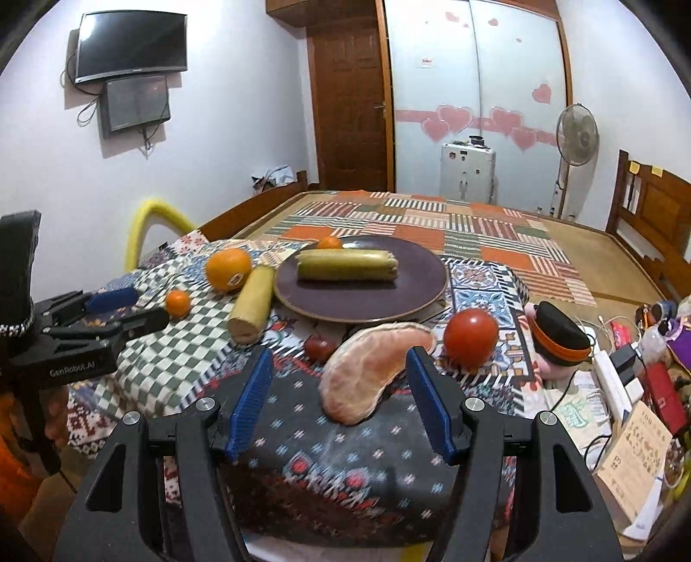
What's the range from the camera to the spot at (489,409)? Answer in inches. approximately 2.7in
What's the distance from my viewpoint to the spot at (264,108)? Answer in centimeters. approximately 186.3cm
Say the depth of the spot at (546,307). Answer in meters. approximately 0.384m
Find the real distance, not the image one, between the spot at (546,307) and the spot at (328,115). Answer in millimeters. approximately 2815mm
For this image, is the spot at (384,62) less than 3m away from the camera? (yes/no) yes
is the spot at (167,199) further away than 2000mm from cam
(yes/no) no
